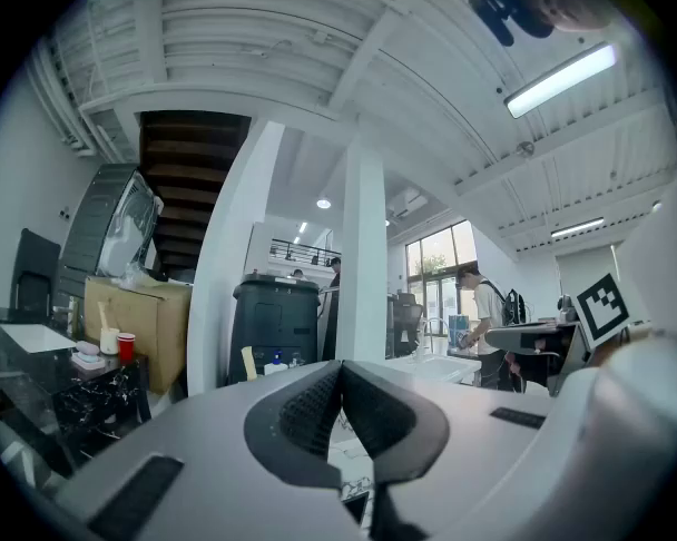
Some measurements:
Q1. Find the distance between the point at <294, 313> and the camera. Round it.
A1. Depth: 1.0 m.

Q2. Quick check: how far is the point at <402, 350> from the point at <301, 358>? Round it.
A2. 1.6 m

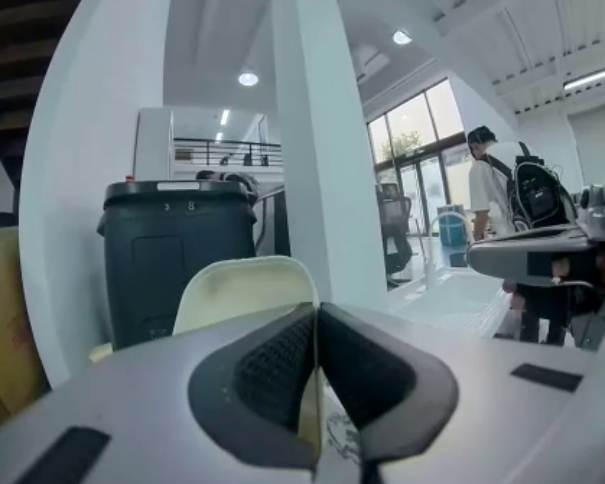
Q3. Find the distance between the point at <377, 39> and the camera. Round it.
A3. Depth: 3.2 m.

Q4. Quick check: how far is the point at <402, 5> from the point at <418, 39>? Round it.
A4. 0.4 m

